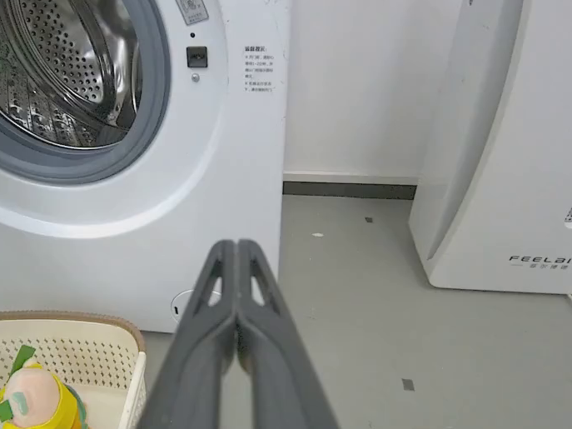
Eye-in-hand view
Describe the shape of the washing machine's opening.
The washing machine's opening is round.

How far from the plush toy at x=38, y=415 is the spot at x=131, y=274, in inches? Leave out the unit.
8.9

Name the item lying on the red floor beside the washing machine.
The floor is grey, not red; a basket sits there.

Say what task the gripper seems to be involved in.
It seems to be doing laundry, perhaps moving an item between the basket and the washing machine.

